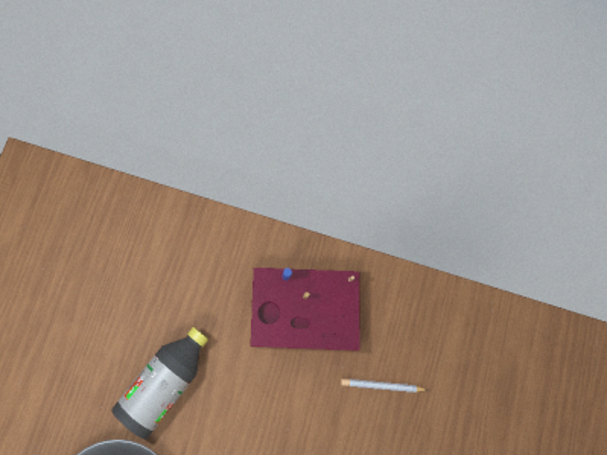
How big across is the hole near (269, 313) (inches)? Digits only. 1.3
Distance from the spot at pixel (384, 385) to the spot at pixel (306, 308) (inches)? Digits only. 6.4
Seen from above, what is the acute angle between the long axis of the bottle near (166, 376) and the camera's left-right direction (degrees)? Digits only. 53
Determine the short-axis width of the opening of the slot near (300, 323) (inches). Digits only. 0.6
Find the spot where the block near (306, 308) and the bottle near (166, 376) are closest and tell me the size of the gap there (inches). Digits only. 2.5
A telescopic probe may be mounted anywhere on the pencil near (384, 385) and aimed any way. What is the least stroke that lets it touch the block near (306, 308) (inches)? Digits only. 1.6
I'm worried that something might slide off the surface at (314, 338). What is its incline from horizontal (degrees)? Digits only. 1
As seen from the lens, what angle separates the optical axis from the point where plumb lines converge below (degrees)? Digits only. 12
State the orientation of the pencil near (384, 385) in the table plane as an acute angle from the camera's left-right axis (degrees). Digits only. 4
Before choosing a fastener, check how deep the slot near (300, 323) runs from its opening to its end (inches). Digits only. 0.5
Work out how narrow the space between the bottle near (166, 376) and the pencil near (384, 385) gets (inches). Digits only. 8.2
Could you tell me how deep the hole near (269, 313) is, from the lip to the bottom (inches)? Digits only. 0.8
